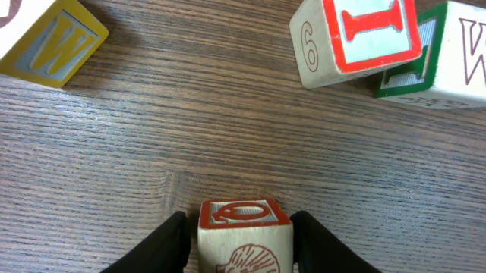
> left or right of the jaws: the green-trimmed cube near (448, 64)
Looks like right.
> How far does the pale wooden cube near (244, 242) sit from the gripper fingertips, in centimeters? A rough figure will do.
2 cm.
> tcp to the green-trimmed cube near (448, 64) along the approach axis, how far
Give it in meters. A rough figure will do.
I'd say 0.01 m.
